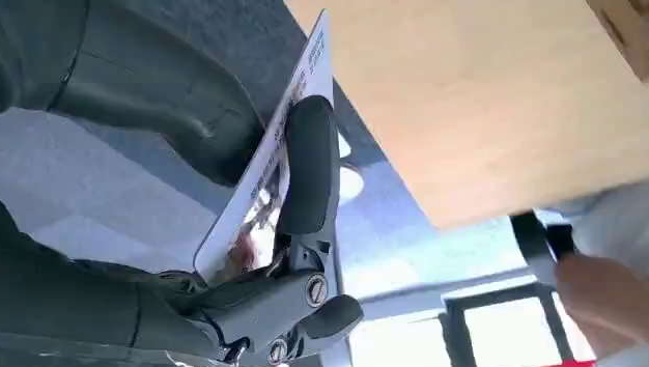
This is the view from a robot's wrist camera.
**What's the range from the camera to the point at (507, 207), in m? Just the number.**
0.59

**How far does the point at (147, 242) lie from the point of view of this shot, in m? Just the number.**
2.23

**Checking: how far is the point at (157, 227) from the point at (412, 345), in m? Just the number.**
2.21

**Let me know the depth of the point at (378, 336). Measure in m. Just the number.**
3.55

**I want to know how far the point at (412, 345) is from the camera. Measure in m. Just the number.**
3.43

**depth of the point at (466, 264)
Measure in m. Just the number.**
3.00

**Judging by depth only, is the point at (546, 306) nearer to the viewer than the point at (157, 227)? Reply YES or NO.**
NO

